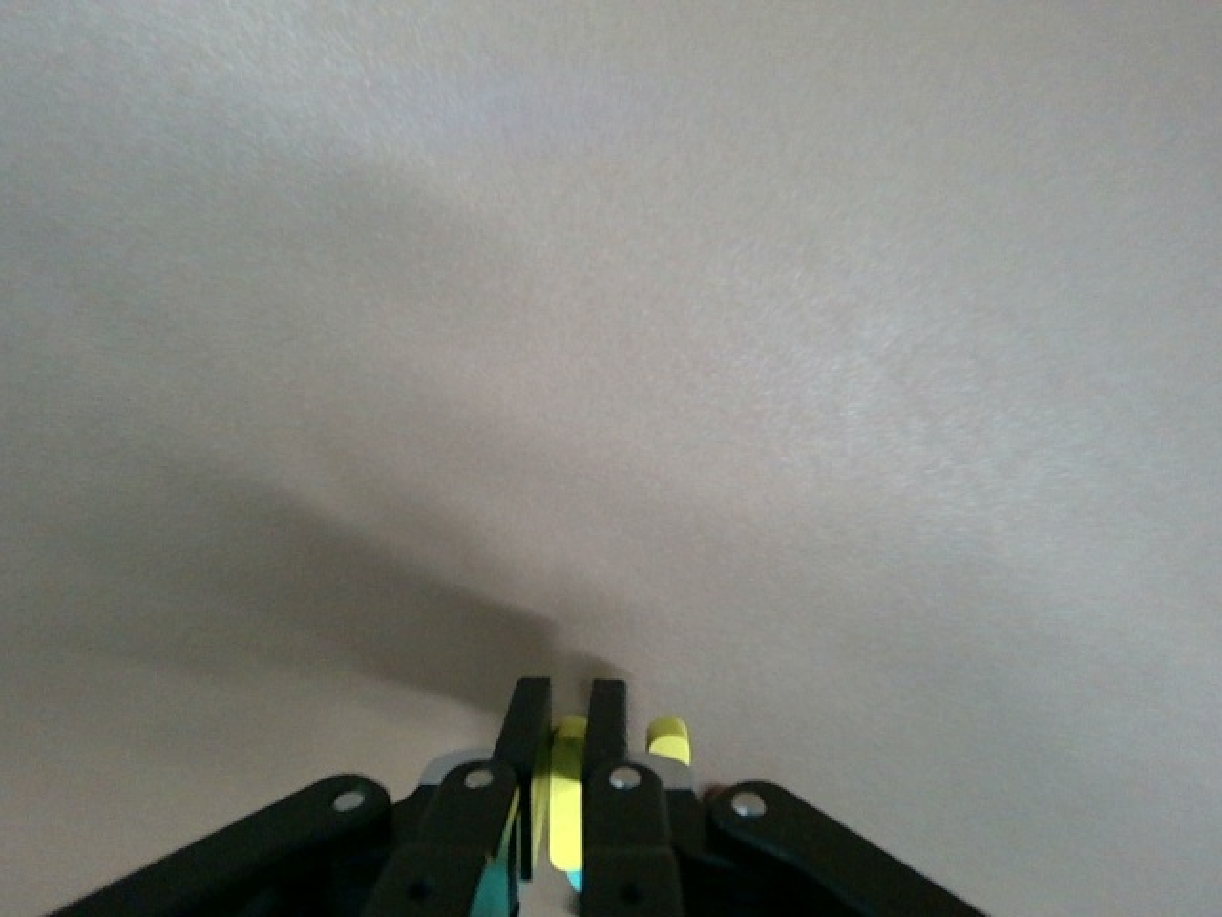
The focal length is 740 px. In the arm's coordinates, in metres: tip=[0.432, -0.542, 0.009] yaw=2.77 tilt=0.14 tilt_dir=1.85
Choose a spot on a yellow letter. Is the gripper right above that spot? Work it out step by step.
Yellow letter: pixel (566, 772)
Going straight down, the gripper lands at: (568, 710)
Error right in the image ~ -0.001 m
Error up in the image ~ 0.004 m
Image right, in the arm's axes = (cos(yaw), sin(yaw)) = (cos(2.77), sin(2.77)) = (-0.932, 0.363)
Image up, in the arm's axes = (-sin(yaw), cos(yaw)) = (-0.363, -0.932)
Move = error right * image right + error up * image up = -0.001 * (-0.932, 0.363) + 0.004 * (-0.363, -0.932) = (-0.001, -0.004) m
Goal = tip + move = (0.432, -0.542) + (-0.001, -0.004) = (0.431, -0.546) m
Distance to move = sqrt((-0.001)**2 + (-0.004)**2) = 0.004 m
Lined up (within 0.02 m)? 0.004 < 0.02, so yes
